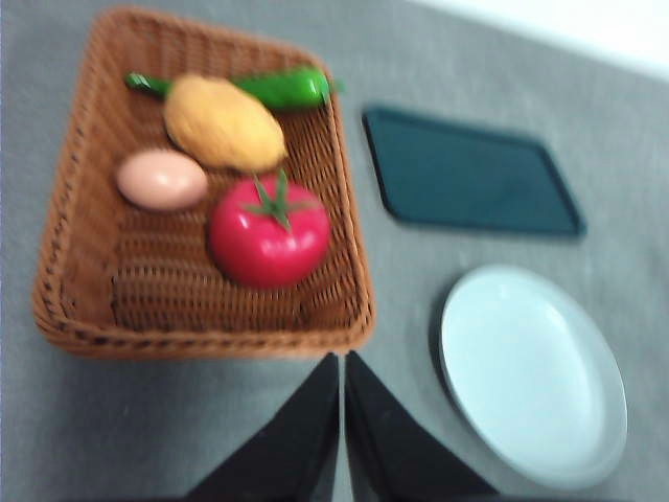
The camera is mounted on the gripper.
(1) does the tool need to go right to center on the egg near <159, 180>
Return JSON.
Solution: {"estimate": false}
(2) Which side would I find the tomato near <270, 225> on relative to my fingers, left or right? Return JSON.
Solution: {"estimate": "left"}
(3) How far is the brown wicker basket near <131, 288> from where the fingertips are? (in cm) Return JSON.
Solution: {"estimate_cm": 24.3}
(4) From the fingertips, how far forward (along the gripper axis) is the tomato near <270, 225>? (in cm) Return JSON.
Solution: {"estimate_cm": 18.5}
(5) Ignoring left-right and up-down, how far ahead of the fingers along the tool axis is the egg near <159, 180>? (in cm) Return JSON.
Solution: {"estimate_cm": 21.9}
